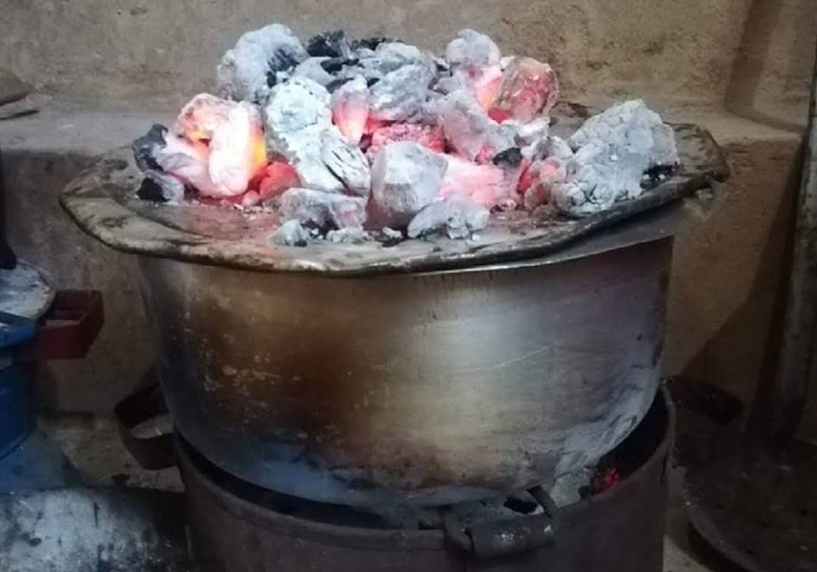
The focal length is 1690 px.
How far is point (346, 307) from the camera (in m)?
1.130
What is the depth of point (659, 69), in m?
1.689
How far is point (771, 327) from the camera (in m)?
1.686
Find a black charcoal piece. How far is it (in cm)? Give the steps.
Position in the image: (149, 148)
Edges: (141, 169), (157, 123)
Span in pixels = √((157 - 141)² + (169 - 123)²) = 49 px
Physical span ≈ 3.7 cm
Distance = focal length × physical span / span in pixels = 1690 × 3.7 / 49 = 127.6 cm
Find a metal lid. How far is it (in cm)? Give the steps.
Position in the image: (255, 251)
Edges: (87, 231), (725, 174)
Span in pixels = √((725 - 87)² + (231 - 174)²) = 641 px
Physical span ≈ 43.4 cm
Distance = focal length × physical span / span in pixels = 1690 × 43.4 / 641 = 114.4 cm
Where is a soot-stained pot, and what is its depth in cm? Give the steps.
Position in the image: (399, 340)
Edges: (154, 335), (659, 340)
Span in pixels = √((659 - 154)² + (340 - 335)²) = 505 px
Physical span ≈ 34.9 cm
Distance = focal length × physical span / span in pixels = 1690 × 34.9 / 505 = 116.8 cm
